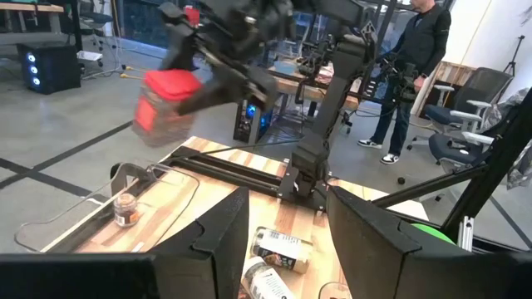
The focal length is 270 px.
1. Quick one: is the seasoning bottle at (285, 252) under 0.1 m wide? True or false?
true
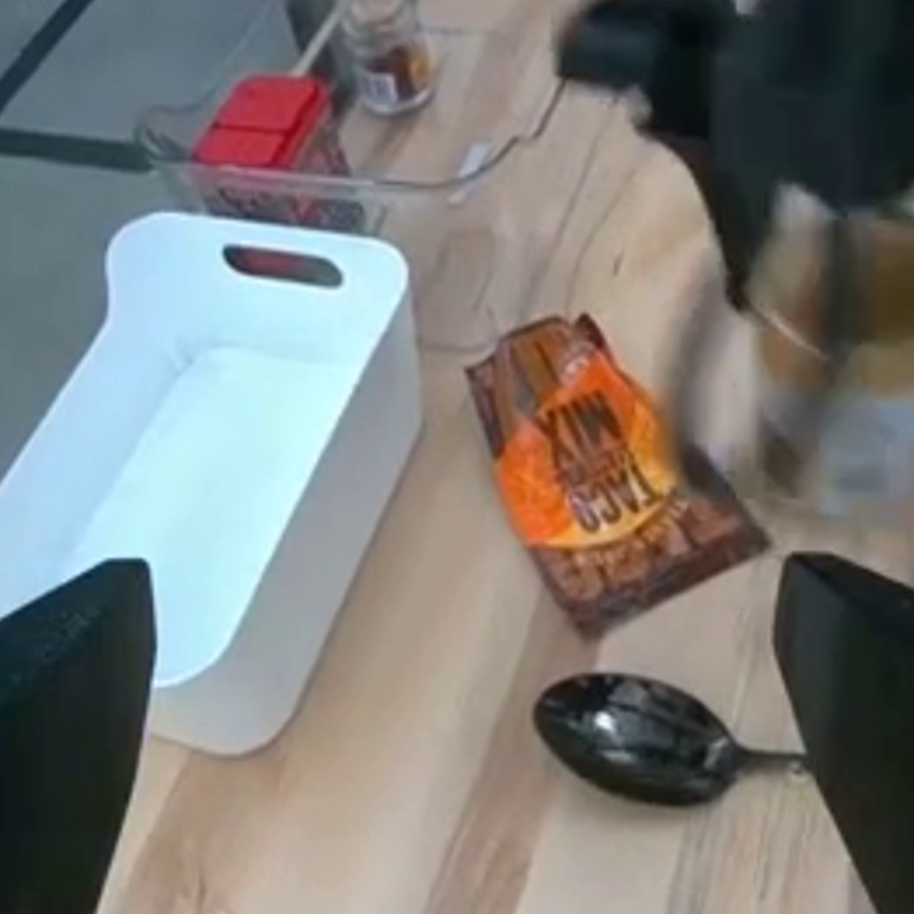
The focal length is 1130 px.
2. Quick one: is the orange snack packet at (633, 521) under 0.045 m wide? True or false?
false
